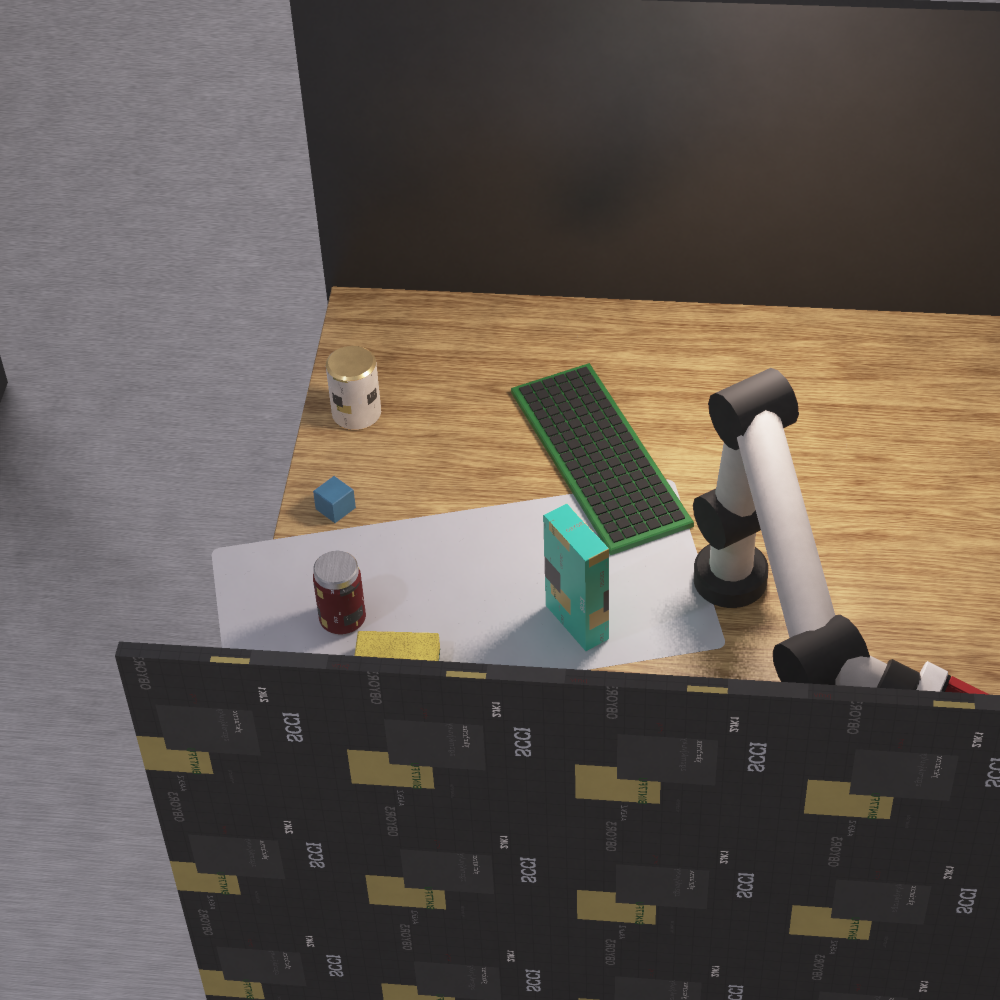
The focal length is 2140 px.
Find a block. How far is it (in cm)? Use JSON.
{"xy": [334, 499], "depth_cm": 304.4}
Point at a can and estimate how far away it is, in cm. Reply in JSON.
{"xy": [353, 387], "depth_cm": 312.4}
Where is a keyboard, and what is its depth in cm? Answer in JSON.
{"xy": [601, 459], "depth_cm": 311.2}
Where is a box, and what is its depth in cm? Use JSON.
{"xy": [576, 576], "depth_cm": 280.5}
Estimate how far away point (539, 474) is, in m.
3.12
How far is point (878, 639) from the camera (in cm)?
289.2
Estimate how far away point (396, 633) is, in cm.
288.4
